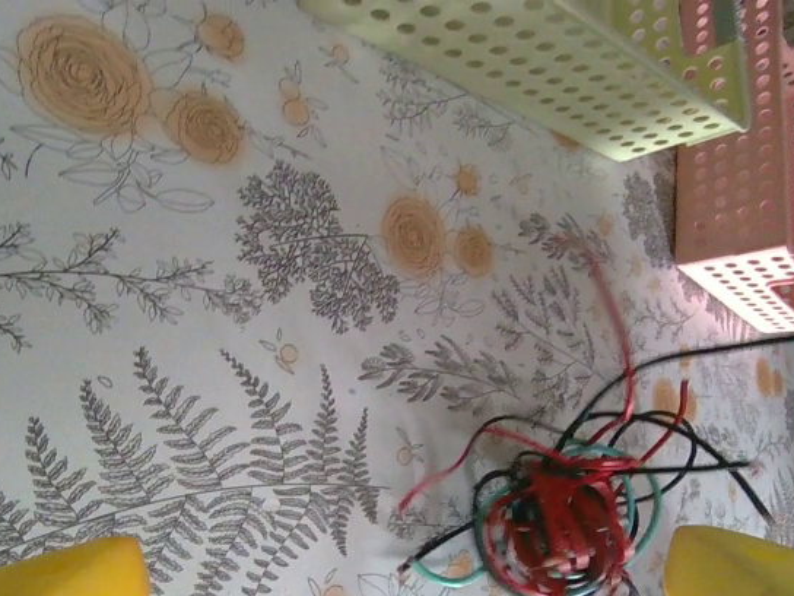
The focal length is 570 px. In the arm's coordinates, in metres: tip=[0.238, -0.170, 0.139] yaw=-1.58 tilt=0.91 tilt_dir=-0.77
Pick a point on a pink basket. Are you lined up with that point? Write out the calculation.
Pink basket: pixel (766, 196)
Spot straight below the gripper: (154, 505)
Error right in the picture ≈ 0.385 m
Error up in the picture ≈ 0.188 m
Picture right, in the arm's axes = (cos(yaw), sin(yaw)) = (cos(-1.58), sin(-1.58)) = (-0.009, -1.000)
Picture up, in the arm's axes = (-sin(yaw), cos(yaw)) = (1.000, -0.009)
Move = error right * picture right + error up * picture up = 0.385 * (-0.009, -1.000) + 0.188 * (1.000, -0.009) = (0.185, -0.387) m
Goal = tip + move = (0.238, -0.170) + (0.185, -0.387) = (0.423, -0.557) m
Distance to move = sqrt(0.185^2 + (-0.387)^2) = 0.429 m
Lined up (within 0.02 m)? 0.429 >= 0.02, so no
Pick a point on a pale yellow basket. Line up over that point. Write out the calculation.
Pale yellow basket: pixel (602, 72)
Spot straight below the gripper: (154, 505)
Error right in the picture ≈ 0.185 m
Error up in the picture ≈ 0.202 m
Picture right, in the arm's axes = (cos(yaw), sin(yaw)) = (cos(-1.58), sin(-1.58)) = (-0.009, -1.000)
Picture up, in the arm's axes = (-sin(yaw), cos(yaw)) = (1.000, -0.009)
Move = error right * picture right + error up * picture up = 0.185 * (-0.009, -1.000) + 0.202 * (1.000, -0.009) = (0.200, -0.187) m
Goal = tip + move = (0.238, -0.170) + (0.200, -0.187) = (0.438, -0.357) m
Distance to move = sqrt(0.200^2 + (-0.187)^2) = 0.274 m
Lined up before the move (within 0.02 m)? 0.274 >= 0.02, so no
